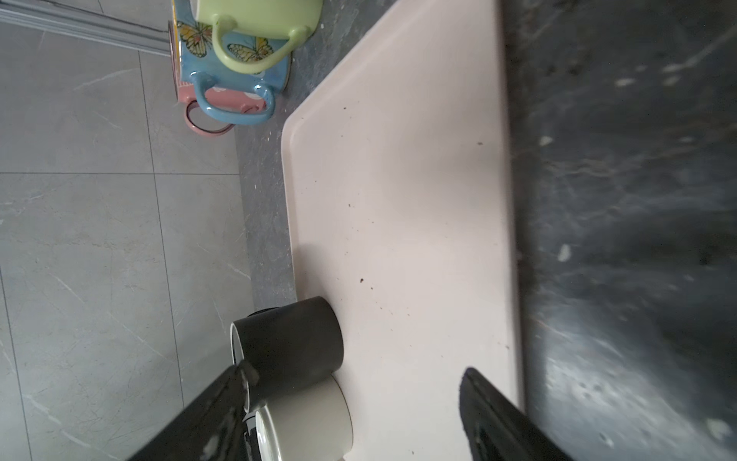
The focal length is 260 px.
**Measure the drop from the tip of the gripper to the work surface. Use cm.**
8.7 cm

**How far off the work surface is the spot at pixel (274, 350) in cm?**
7.1 cm

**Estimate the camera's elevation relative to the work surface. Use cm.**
13.2 cm

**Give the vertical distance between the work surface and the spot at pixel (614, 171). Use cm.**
0.0 cm

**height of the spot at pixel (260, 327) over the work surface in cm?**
7.8 cm

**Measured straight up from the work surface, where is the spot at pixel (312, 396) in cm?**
3.3 cm

